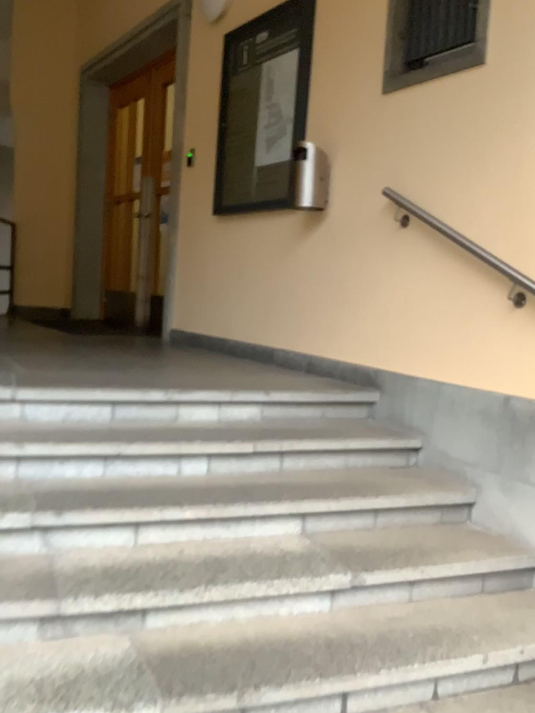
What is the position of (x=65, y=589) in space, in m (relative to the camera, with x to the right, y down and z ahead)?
(-0.57, 0.66, 2.17)

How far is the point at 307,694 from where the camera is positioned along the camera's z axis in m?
2.01

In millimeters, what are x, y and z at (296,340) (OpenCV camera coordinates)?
(154, -83, 4183)

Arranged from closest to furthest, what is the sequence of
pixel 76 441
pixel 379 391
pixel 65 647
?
pixel 65 647 → pixel 76 441 → pixel 379 391

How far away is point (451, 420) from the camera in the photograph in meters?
3.13

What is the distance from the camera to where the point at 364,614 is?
95.4 inches

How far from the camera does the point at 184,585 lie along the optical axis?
2.29m

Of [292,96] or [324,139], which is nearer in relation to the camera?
[324,139]

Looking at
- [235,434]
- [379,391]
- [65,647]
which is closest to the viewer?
[65,647]

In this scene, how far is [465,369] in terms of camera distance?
3.11 m

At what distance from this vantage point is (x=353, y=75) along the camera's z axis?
12.3ft

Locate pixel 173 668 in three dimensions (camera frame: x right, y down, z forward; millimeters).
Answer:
(-247, 821, 2017)

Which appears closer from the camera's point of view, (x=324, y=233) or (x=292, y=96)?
(x=324, y=233)

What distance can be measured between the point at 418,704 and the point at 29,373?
6.74 feet

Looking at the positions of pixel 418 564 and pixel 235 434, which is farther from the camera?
pixel 235 434

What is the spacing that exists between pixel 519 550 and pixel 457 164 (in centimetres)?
152

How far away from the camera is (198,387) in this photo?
3.30m

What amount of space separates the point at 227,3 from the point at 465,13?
7.23ft

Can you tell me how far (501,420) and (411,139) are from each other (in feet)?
4.30

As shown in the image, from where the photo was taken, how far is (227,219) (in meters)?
4.82

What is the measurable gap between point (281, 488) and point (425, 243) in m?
1.24

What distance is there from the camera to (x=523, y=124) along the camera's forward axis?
9.39 feet

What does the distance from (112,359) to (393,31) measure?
6.74ft
